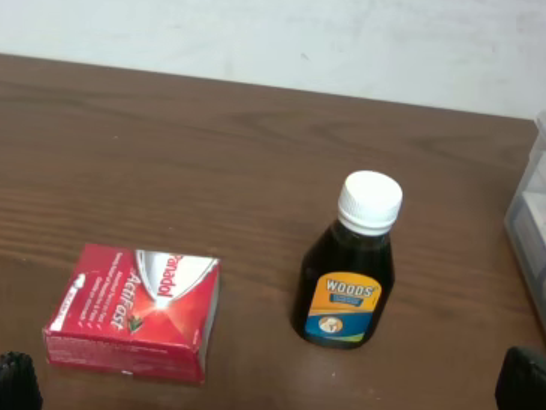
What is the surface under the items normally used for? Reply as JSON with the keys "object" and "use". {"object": "table", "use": "putting things on"}
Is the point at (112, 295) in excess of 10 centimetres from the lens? Yes.
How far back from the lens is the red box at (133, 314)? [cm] 26.2
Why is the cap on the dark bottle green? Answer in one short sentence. The cap on the dark bottle is white, not green.
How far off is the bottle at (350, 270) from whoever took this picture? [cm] 26.1
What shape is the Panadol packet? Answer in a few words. A flat rectangular box
